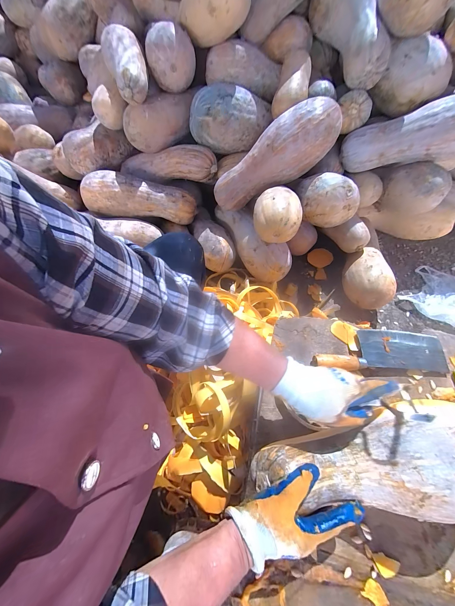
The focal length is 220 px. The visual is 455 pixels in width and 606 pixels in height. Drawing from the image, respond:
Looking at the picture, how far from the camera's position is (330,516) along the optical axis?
0.29m

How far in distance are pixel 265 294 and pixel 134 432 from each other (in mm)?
618

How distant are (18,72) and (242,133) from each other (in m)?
1.27

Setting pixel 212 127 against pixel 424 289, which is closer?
pixel 212 127

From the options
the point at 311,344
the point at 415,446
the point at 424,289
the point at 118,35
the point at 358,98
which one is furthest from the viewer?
the point at 424,289

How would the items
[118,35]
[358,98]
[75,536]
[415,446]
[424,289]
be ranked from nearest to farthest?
[75,536] → [415,446] → [118,35] → [358,98] → [424,289]

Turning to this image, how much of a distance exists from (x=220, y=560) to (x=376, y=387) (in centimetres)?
27.4

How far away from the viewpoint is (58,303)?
14.0cm

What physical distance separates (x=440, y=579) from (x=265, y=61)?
1348 mm

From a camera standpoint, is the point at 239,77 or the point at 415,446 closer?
the point at 415,446

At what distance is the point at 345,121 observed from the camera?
0.78 metres

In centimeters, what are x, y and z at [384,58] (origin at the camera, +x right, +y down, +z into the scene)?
(48.9, -76.5, 70.1)

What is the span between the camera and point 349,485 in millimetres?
305

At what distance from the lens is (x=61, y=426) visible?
125 mm

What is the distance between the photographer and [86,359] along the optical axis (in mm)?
148

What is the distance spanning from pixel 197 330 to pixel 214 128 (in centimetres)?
78.0

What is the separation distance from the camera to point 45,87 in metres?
1.09

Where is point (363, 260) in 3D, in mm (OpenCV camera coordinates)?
(482, -151, 799)

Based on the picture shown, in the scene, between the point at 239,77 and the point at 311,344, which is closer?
the point at 311,344

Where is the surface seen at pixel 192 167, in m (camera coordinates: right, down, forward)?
(-0.121, -0.467, 0.773)

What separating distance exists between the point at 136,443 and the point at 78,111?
1447mm

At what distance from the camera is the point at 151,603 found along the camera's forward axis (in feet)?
0.71

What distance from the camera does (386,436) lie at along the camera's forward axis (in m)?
0.31
